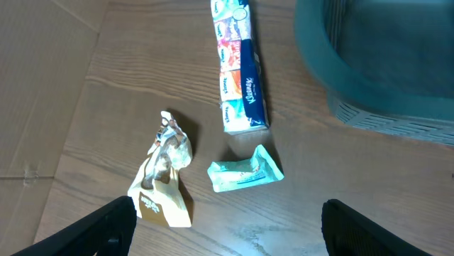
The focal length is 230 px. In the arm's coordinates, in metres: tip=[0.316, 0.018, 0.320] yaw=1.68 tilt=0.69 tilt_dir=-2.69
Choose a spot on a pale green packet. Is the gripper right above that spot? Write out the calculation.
Pale green packet: pixel (250, 173)
Going straight down, the gripper lands at: (278, 181)
Offset right in the image ~ -0.042 m
Offset up in the image ~ 0.014 m
Image right, in the arm's axes = (cos(yaw), sin(yaw)) = (cos(1.68), sin(1.68)) = (-0.109, 0.994)
Image up, in the arm's axes = (-sin(yaw), cos(yaw)) = (-0.994, -0.109)
Move = offset right * image right + offset up * image up = -0.042 * (-0.109, 0.994) + 0.014 * (-0.994, -0.109) = (-0.009, -0.043) m
New position = tip + move = (0.316, 0.018) + (-0.009, -0.043) = (0.307, -0.025) m
Distance to move = sqrt((-0.009)**2 + (-0.043)**2) = 0.044 m
Lined up (within 0.02 m)? 0.044 >= 0.02, so no
